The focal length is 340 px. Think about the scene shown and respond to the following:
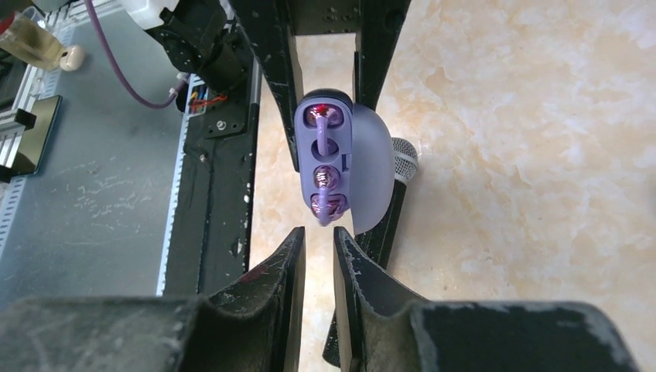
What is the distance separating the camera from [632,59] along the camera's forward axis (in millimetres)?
336

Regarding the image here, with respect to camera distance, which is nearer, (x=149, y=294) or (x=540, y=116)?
(x=540, y=116)

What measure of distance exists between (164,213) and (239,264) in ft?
0.486

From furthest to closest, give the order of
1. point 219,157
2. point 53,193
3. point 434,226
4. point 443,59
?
1. point 53,193
2. point 219,157
3. point 443,59
4. point 434,226

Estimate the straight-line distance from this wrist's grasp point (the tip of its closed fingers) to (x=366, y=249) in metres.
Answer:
0.186

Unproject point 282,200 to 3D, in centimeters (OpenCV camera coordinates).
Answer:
(-5.7, 1.5, 41.8)

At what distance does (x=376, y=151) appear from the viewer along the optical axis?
0.134 m

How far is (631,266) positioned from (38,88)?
3.261 ft

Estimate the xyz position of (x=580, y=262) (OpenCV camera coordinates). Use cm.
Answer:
(22.6, 6.6, 29.6)

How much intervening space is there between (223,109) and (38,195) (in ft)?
1.257

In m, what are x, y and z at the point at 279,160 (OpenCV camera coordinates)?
(-0.064, -0.037, 0.439)

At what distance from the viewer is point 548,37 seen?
373mm

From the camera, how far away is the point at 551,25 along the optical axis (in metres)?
0.376

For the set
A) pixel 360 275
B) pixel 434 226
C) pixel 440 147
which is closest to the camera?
pixel 360 275

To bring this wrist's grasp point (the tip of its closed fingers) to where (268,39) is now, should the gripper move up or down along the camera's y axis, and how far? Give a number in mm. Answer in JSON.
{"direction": "up", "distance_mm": 82}

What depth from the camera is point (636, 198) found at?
297 millimetres

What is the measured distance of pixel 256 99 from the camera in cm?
49.0

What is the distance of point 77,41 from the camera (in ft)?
2.315

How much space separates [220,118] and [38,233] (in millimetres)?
369

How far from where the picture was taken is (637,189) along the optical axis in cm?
29.9

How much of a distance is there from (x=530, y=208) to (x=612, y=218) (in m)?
0.065

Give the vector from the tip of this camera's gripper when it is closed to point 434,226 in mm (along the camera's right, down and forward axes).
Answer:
(114, 19, 199)

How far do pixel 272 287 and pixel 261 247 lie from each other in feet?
1.098

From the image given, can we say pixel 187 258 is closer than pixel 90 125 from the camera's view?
Yes

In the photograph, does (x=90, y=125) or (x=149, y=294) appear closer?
(x=149, y=294)

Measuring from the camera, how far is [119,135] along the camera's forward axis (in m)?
0.557

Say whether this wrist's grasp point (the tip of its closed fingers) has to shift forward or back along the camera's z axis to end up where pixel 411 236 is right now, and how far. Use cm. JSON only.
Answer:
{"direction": "forward", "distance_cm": 20.3}
